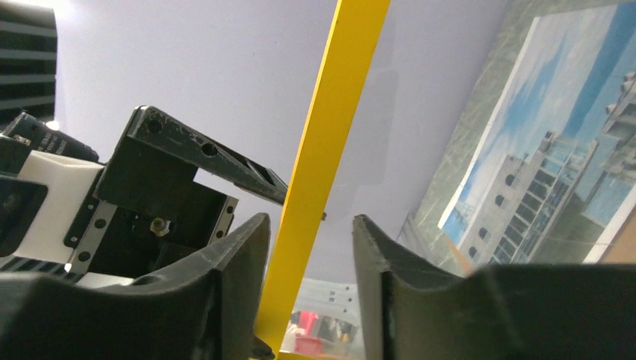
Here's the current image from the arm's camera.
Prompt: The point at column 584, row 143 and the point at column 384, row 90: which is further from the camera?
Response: the point at column 384, row 90

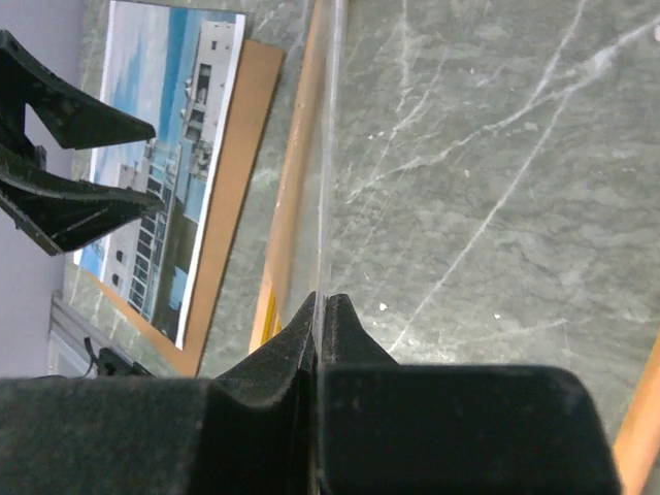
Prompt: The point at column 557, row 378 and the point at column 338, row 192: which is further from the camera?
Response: the point at column 338, row 192

